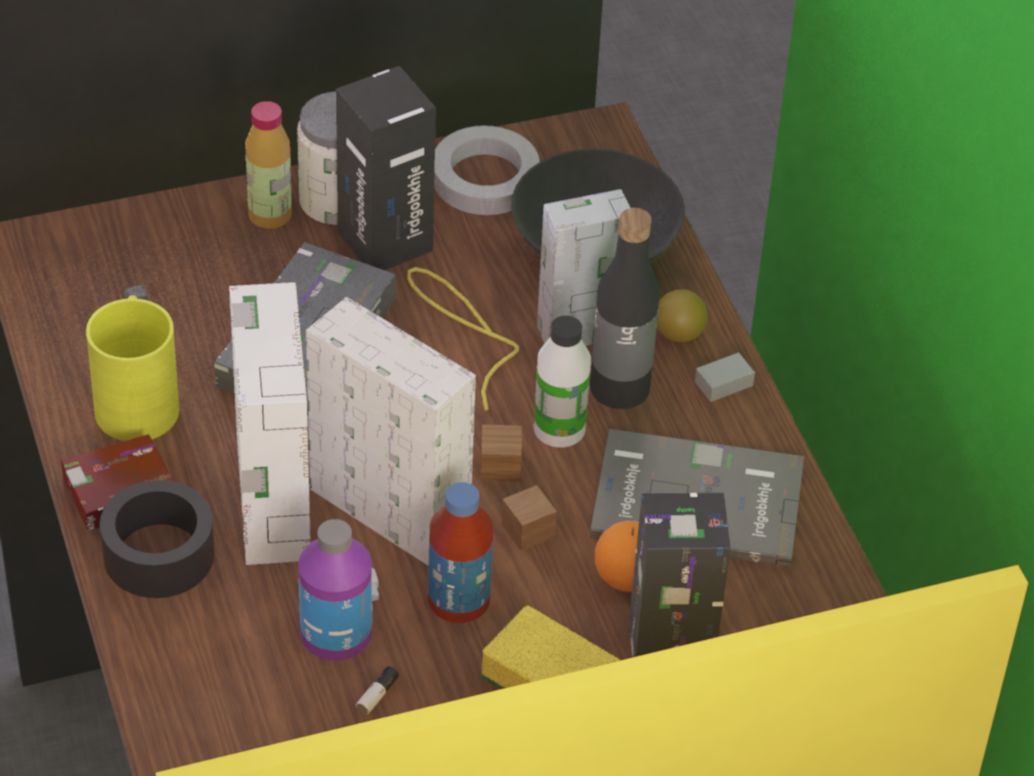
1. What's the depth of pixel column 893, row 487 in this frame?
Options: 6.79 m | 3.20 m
3.20 m
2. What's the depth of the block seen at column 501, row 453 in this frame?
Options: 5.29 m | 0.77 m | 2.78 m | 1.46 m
2.78 m
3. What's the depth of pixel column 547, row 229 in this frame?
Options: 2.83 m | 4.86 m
2.83 m
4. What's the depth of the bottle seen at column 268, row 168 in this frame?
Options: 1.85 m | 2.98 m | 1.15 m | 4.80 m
2.98 m
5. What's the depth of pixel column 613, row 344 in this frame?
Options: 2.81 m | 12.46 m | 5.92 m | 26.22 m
2.81 m
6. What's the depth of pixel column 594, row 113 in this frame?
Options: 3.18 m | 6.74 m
3.18 m
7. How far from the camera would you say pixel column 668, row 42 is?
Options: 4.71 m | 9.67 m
4.71 m
